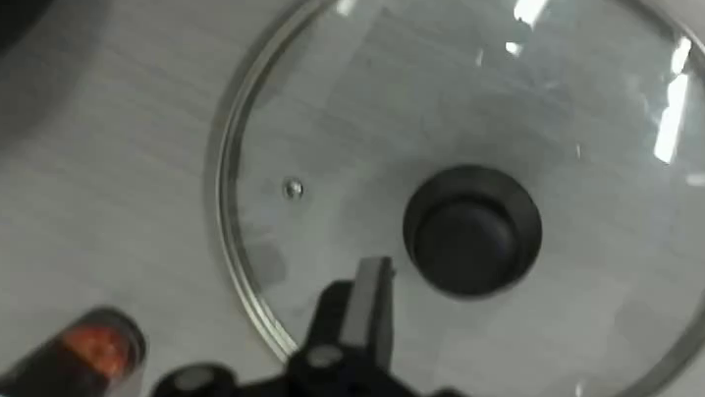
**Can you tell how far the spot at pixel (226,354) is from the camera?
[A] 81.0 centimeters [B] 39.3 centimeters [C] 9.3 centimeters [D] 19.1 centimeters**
[B]

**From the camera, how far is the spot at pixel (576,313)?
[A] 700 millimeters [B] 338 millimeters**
[B]

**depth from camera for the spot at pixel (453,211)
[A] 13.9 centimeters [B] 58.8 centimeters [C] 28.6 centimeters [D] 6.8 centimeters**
[C]

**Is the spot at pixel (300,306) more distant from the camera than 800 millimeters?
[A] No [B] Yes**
[A]

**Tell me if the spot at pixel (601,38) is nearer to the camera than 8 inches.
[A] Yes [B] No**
[B]

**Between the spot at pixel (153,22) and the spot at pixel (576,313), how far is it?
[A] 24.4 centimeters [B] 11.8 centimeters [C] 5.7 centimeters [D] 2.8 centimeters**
[A]

